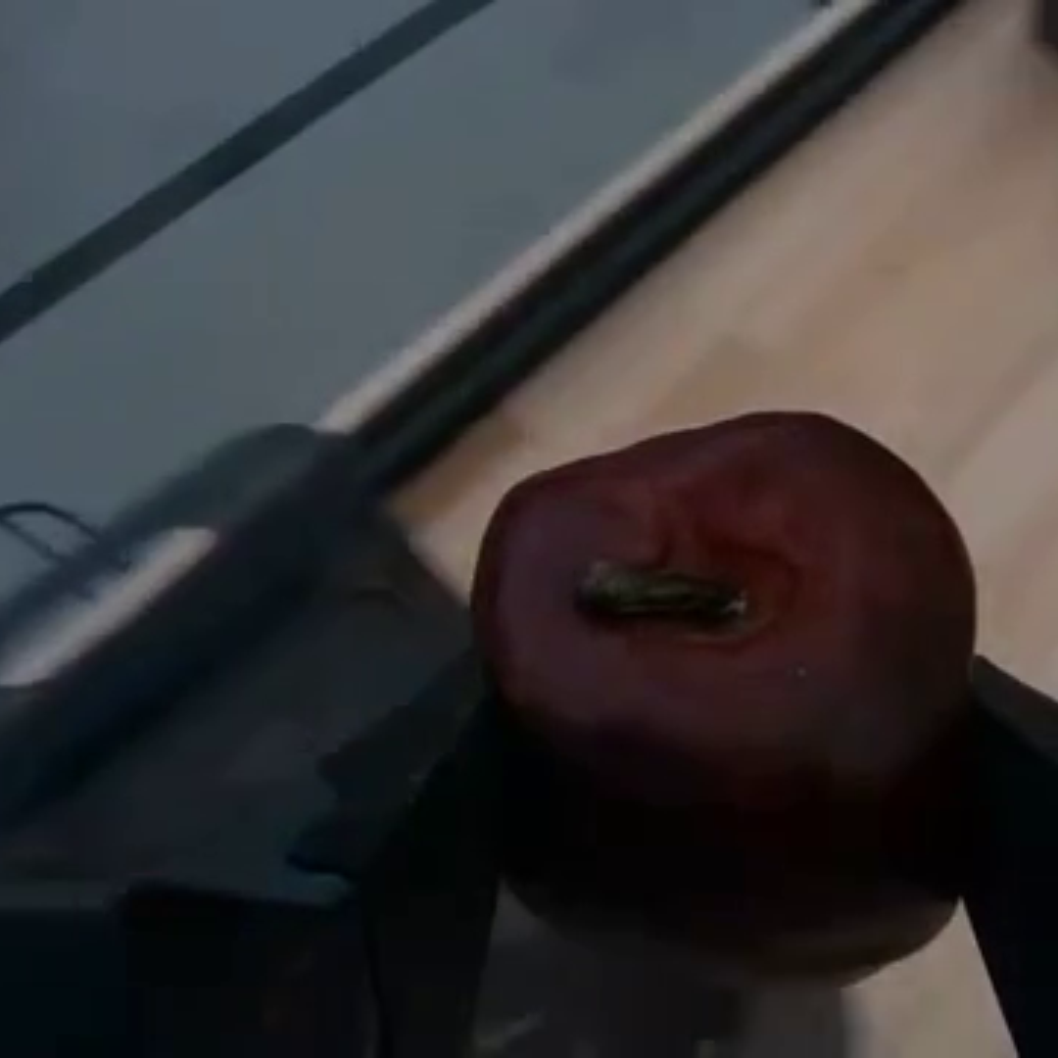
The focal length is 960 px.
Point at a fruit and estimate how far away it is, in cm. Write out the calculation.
Pixel: (724, 589)
Edges: (724, 424), (724, 974)
Apparent span = 974 - 424 = 550 px
Actual span ≈ 5.6 cm
Distance = focal length × actual span / apparent span = 960 × 5.6 / 550 = 9.8 cm
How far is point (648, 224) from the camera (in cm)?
34.1
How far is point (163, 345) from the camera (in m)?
1.319
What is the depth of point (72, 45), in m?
1.562
